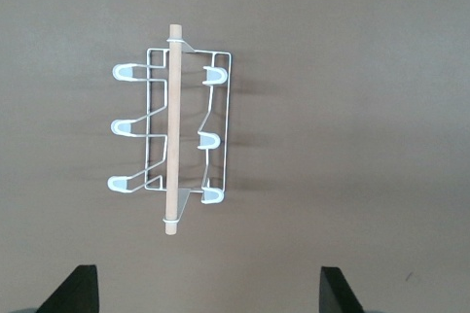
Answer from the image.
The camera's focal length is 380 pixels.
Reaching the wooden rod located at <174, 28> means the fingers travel six centimetres to the left, seventeen centimetres up and twenty-eight centimetres forward.
